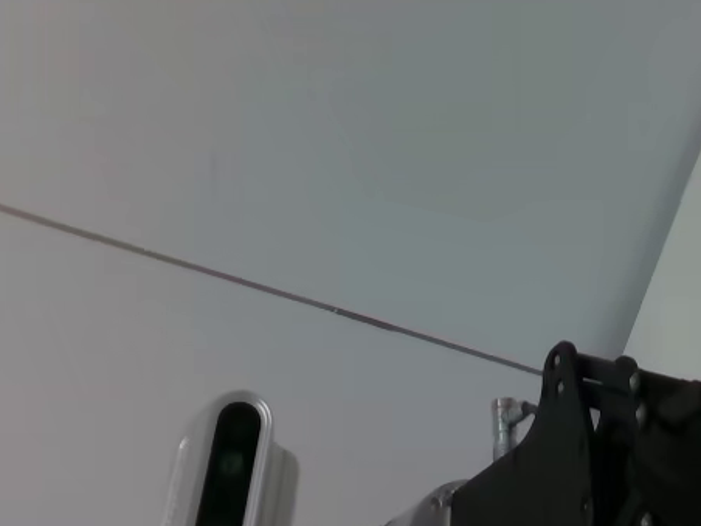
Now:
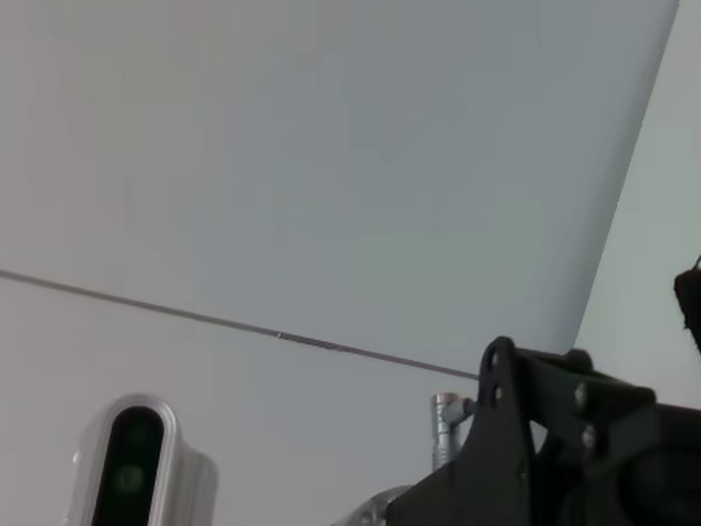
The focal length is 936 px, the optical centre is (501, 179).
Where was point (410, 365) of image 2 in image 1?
[462, 351]
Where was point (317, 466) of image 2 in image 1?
[366, 441]
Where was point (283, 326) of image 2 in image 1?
[344, 303]
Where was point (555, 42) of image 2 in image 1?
[627, 47]
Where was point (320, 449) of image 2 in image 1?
[370, 425]
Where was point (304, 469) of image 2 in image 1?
[354, 443]
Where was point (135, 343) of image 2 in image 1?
[205, 308]
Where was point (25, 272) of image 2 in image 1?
[108, 231]
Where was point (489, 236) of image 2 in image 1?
[547, 232]
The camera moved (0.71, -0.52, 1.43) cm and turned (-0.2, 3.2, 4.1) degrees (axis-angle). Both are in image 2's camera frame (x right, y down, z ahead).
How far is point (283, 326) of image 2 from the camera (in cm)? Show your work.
Match in image 1: (344, 303)
Lens distortion: small
Without the rotation = (344, 303) rotated by (0.2, -3.2, -4.1) degrees = (299, 314)
Shift in x = 299 - 283 = 16 px
Pixels from centre = 299 - 501 = -202 px
Depth = (focal length * move right - pixels from centre * move ahead) / shift = (936 * 0.71 - (-202) * 1.43) / 16 = (664.56 - (-288.86)) / 16 = 953.42 / 16 = 59.6 cm
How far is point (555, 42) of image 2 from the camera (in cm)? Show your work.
Match in image 1: (627, 47)
Lens distortion: small
Without the rotation = (627, 47) rotated by (0.2, -3.2, -4.1) degrees = (564, 38)
Shift in x = 564 - 555 = 9 px, too small to triangulate
Depth by eye ~ 66.0 cm
